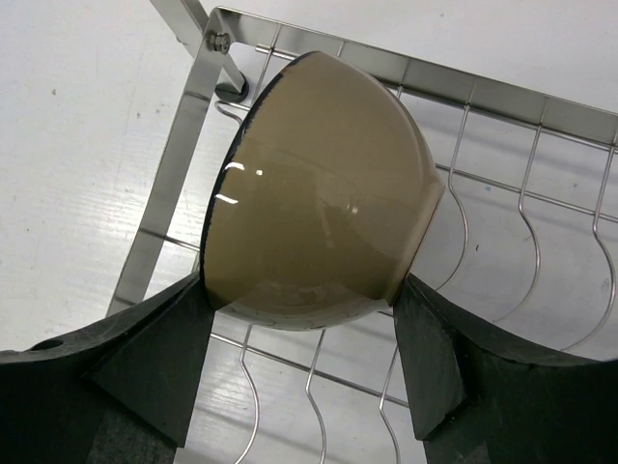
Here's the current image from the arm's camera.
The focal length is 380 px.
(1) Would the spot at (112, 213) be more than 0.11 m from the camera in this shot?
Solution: yes
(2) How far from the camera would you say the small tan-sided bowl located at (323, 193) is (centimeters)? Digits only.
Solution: 10.8
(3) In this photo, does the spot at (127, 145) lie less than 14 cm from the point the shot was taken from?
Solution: no
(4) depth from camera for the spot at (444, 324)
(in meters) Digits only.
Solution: 0.089
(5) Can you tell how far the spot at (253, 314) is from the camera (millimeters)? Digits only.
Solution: 125
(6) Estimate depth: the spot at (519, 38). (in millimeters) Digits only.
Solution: 251
